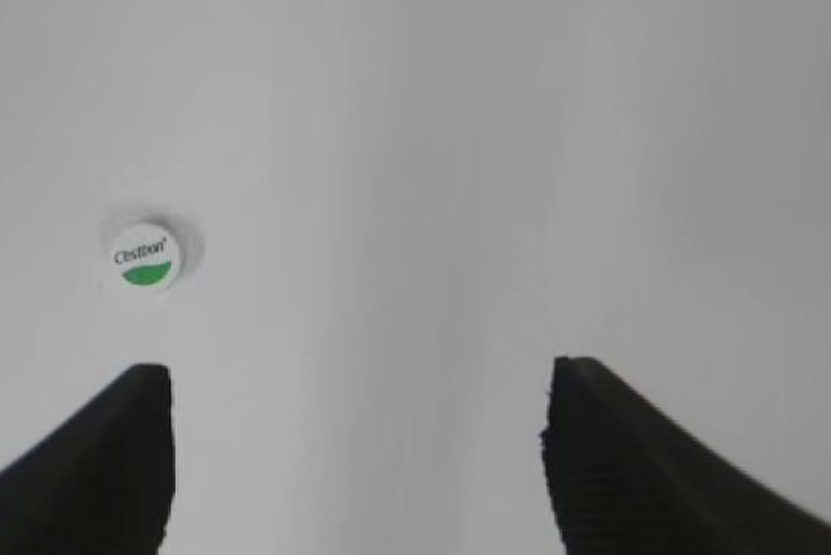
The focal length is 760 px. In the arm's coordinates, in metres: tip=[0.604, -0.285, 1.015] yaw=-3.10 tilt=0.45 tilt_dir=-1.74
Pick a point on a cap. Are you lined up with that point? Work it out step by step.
Cap: at (146, 252)
Spot straight below the gripper: (308, 325)
Gap right in the picture ≈ -0.068 m
Gap up in the picture ≈ 0.032 m
Picture right, in the arm's axes = (cos(yaw), sin(yaw)) = (cos(-3.10), sin(-3.10)) = (-0.999, -0.042)
Picture up, in the arm's axes = (-sin(yaw), cos(yaw)) = (0.042, -0.999)
Move = gap right × picture right + gap up × picture up = -0.068 × (-0.999, -0.042) + 0.032 × (0.042, -0.999) = (0.069, -0.029) m
Target = tip + move = (0.604, -0.285) + (0.069, -0.029) = (0.673, -0.314) m
Distance to move = √(0.069² + (-0.029)²) = 0.075 m
Lined up (within 0.02 m)? 0.075 ≥ 0.02, so no
